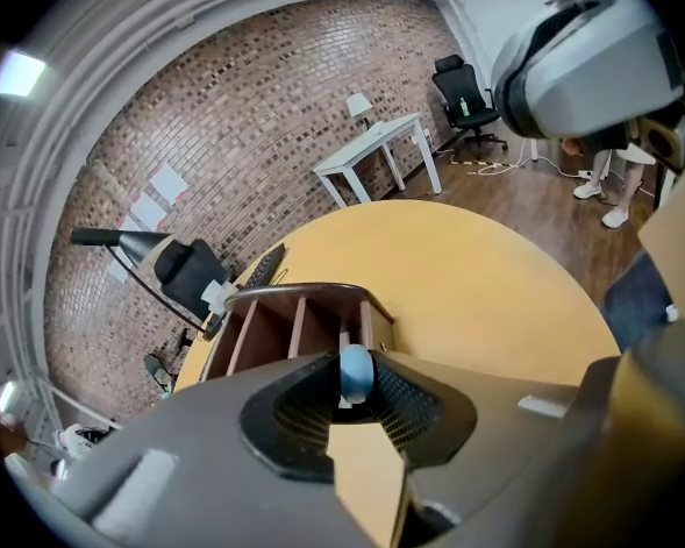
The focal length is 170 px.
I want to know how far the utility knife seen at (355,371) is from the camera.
Roughly 97 millimeters.
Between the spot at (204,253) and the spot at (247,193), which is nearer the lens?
The spot at (204,253) sits closer.
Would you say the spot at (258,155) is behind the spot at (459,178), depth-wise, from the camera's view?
no
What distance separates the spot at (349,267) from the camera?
295 millimeters, roughly.
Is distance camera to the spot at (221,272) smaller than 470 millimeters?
no
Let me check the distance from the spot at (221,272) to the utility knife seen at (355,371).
1395 millimeters or so.
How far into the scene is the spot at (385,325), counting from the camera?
It's roughly 169 millimeters from the lens.
